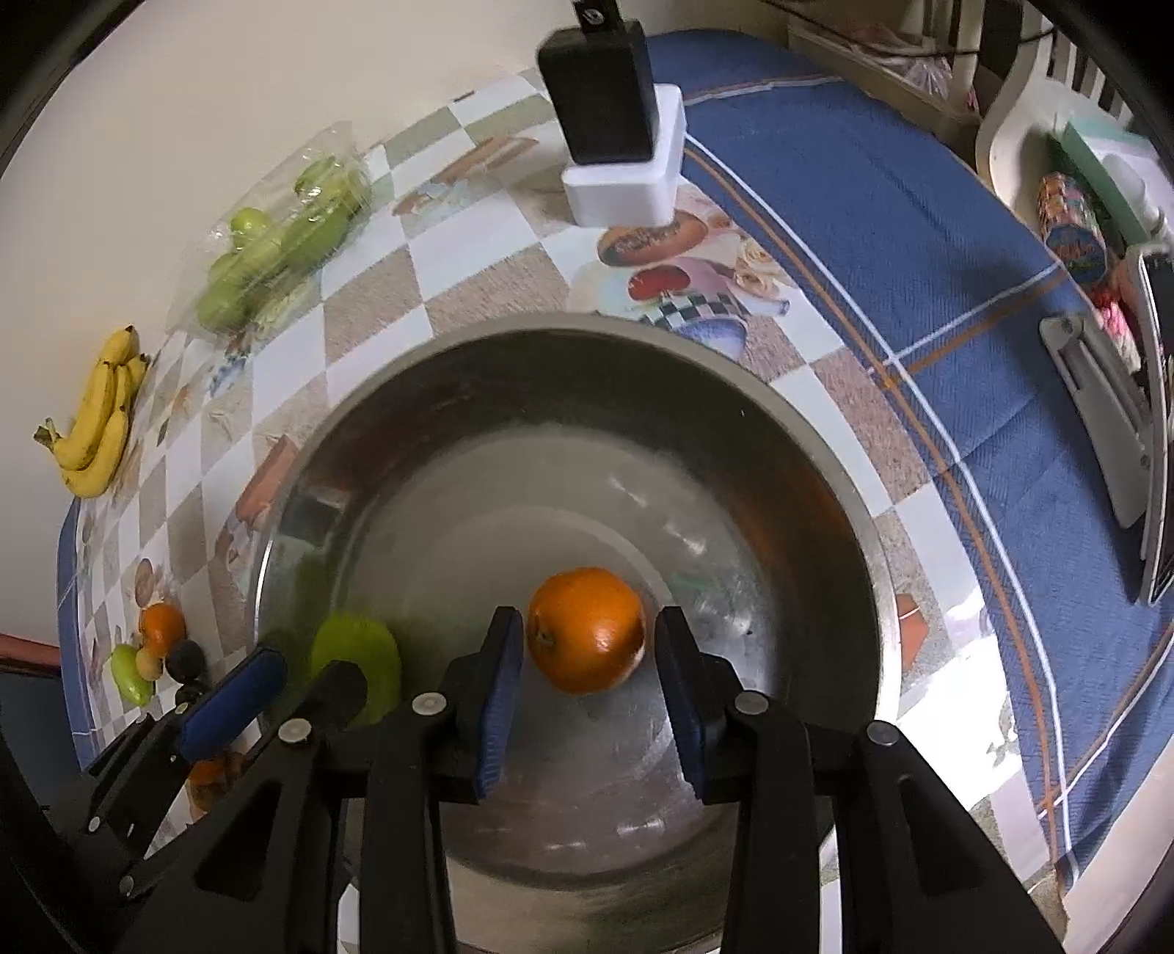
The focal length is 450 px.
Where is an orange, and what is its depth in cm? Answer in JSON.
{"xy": [585, 621], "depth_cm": 11.6}
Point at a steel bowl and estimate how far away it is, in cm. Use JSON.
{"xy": [523, 448], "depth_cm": 16.6}
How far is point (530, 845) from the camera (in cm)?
13.3
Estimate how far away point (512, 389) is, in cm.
15.9
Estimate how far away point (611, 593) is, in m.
0.12
